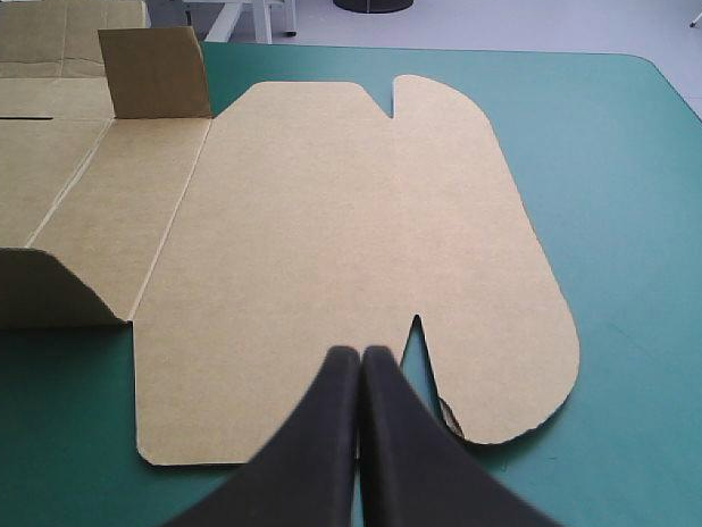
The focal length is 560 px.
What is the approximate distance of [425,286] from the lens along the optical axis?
1.252 feet

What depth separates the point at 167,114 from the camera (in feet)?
1.77

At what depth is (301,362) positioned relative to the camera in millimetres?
333

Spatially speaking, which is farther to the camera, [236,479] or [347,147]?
[347,147]

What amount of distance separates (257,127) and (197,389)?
0.973 ft

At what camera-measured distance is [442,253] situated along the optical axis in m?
0.41

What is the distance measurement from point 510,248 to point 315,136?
0.22 metres

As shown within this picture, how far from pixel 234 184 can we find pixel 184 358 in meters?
0.18

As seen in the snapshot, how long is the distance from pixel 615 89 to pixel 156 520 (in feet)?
2.01

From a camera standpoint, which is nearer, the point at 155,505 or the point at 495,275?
the point at 155,505

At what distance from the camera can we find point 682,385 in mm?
333

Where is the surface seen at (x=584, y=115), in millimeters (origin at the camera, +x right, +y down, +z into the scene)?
(241, -153, 576)

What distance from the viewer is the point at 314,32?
2514 mm

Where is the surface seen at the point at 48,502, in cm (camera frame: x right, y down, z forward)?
(-14.4, 11.3, 27.4)

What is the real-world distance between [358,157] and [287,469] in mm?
443

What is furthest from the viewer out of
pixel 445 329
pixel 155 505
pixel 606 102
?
pixel 606 102

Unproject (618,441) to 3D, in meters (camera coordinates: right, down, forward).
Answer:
(0.142, 0.094, 0.305)

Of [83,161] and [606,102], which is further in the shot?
[606,102]

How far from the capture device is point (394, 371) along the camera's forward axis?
0.340 ft

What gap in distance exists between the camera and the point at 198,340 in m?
0.34

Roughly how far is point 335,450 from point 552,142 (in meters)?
0.51

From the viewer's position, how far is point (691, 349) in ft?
1.16

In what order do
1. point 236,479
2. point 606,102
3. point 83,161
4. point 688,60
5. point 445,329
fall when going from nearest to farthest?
point 236,479 → point 445,329 → point 83,161 → point 606,102 → point 688,60
